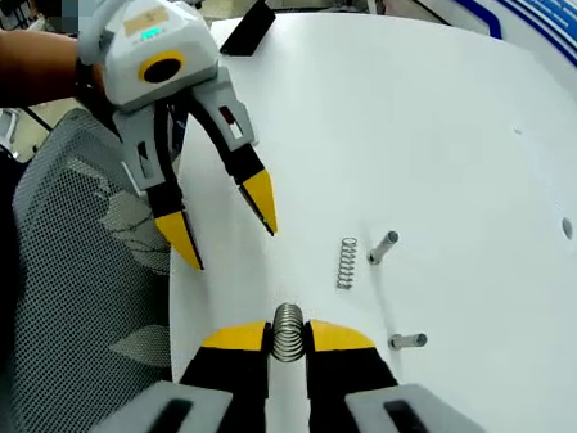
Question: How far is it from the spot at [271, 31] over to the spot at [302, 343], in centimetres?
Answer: 61.9 centimetres

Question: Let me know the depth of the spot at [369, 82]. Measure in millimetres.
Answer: 407 millimetres

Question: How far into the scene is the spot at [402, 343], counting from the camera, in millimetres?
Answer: 204 millimetres

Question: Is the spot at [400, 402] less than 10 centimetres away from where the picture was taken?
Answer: yes

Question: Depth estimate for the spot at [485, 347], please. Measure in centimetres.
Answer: 21.7 centimetres

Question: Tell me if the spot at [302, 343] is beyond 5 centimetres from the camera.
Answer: yes

